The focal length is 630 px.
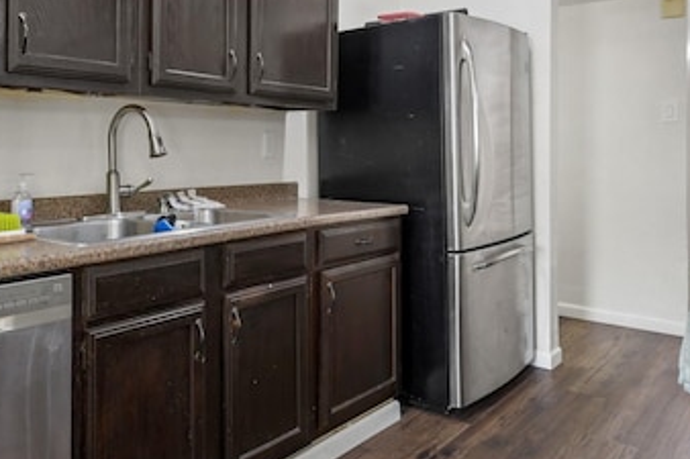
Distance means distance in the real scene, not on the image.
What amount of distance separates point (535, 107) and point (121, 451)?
2.58 m

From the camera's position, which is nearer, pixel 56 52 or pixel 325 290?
pixel 56 52

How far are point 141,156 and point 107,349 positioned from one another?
100 centimetres

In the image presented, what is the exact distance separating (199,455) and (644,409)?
6.75ft

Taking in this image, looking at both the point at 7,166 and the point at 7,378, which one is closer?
the point at 7,378

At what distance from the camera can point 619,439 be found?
269 cm

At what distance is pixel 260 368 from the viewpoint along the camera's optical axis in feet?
6.80

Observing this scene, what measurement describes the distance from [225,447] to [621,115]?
3.35 metres

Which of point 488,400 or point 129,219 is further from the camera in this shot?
point 488,400

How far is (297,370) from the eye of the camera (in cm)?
222

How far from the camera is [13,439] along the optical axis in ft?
4.62

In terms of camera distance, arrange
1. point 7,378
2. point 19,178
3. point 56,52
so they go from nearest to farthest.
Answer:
point 7,378 → point 56,52 → point 19,178

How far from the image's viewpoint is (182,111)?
2.53 metres

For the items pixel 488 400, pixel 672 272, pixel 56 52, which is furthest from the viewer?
pixel 672 272

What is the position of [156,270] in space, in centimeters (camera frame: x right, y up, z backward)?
(-52, -11, -169)

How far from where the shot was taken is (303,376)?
2.24m

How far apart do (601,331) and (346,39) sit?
251cm

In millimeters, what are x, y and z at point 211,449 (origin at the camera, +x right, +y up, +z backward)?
(-403, -644, -1911)

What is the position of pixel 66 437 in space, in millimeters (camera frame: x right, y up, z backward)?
(-669, -492, -1509)

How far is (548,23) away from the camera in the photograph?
3202 millimetres

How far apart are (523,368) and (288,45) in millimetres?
2006

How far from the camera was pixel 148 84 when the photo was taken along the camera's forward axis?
1.96 m

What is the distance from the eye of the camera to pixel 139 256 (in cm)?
164
